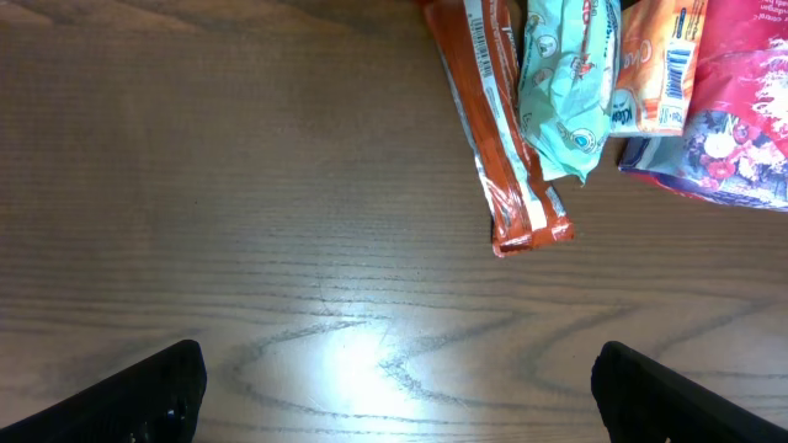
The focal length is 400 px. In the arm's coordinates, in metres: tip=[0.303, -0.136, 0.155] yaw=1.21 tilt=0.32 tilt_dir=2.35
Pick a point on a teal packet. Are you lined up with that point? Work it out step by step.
Teal packet: pixel (573, 26)
Going straight down, the gripper lands at: (360, 231)
Offset right in the picture ≈ 0.108 m
Offset up in the picture ≈ 0.116 m
Picture right, in the arm's axes = (cos(yaw), sin(yaw)) = (cos(1.21), sin(1.21)) = (0.353, 0.936)
Picture up, in the arm's axes = (-sin(yaw), cos(yaw)) = (-0.936, 0.353)
Move = offset right * picture right + offset up * picture up = 0.108 * (0.353, 0.936) + 0.116 * (-0.936, 0.353) = (-0.070, 0.142) m
New position = tip + move = (0.303, -0.136) + (-0.070, 0.142) = (0.233, 0.006) m
Distance to move = sqrt((-0.070)^2 + 0.142^2) = 0.158 m
Lined up (within 0.02 m)? 0.158 >= 0.02, so no
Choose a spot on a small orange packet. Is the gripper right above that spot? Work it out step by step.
Small orange packet: pixel (469, 23)
Going straight down, the gripper lands at: (360, 231)
Offset right in the picture ≈ 0.059 m
Offset up in the picture ≈ 0.119 m
Picture right, in the arm's axes = (cos(yaw), sin(yaw)) = (cos(1.21), sin(1.21)) = (0.353, 0.936)
Picture up, in the arm's axes = (-sin(yaw), cos(yaw)) = (-0.936, 0.353)
Move = offset right * picture right + offset up * picture up = 0.059 * (0.353, 0.936) + 0.119 * (-0.936, 0.353) = (-0.091, 0.097) m
New position = tip + move = (0.303, -0.136) + (-0.091, 0.097) = (0.212, -0.039) m
Distance to move = sqrt((-0.091)^2 + 0.097^2) = 0.133 m
Lined up (within 0.02 m)? 0.133 >= 0.02, so no
